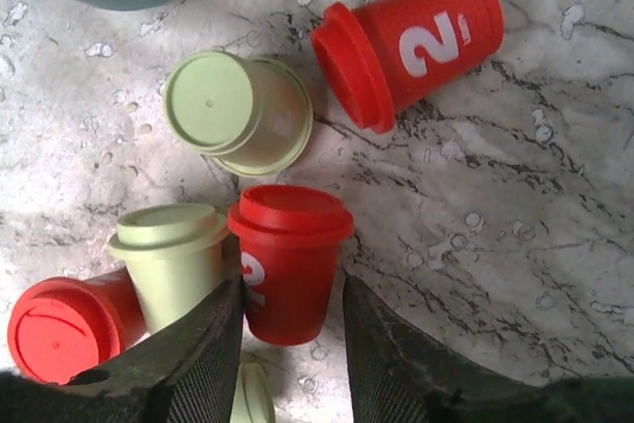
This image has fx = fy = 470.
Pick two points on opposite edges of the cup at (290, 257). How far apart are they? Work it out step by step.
True span ≈ 4.7 cm
Endpoints: (290, 186), (290, 344)
Span in pixels = 344 - 186 = 158 px
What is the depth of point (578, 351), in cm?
14.6
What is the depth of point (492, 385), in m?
0.068
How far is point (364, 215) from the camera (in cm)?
15.2
